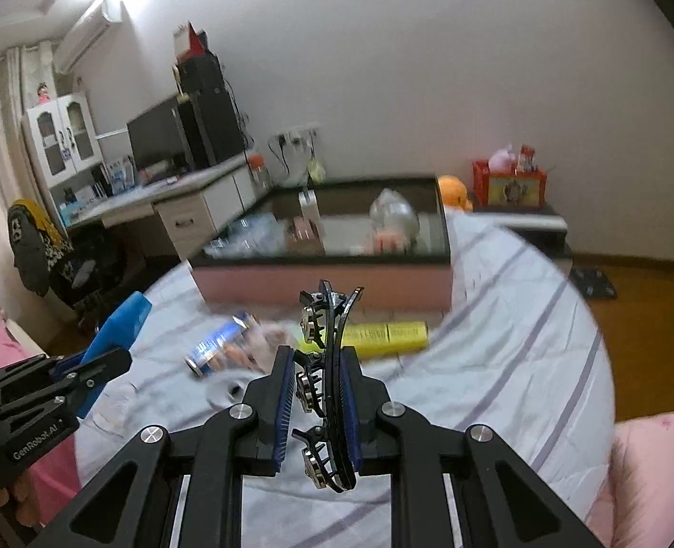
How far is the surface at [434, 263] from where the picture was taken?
Approx. 0.23 m.
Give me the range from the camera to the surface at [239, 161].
Approx. 1.28 m.
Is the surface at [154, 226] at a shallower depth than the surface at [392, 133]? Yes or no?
No.
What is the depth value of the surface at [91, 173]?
Approx. 1.68 m.
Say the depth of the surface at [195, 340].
Approx. 0.26 m.
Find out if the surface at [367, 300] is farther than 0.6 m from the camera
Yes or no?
No.
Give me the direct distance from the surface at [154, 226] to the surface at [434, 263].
Approx. 2.33 m.
